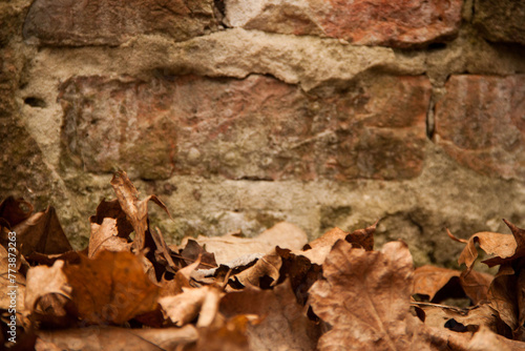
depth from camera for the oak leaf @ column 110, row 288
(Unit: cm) About 33.9 cm.
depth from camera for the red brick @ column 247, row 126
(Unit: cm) About 48.5 cm.
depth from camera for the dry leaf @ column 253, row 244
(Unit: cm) About 45.3 cm.
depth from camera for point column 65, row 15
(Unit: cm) About 46.4 cm.
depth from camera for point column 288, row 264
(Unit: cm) About 38.7 cm.
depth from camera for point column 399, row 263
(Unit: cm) About 35.9 cm.
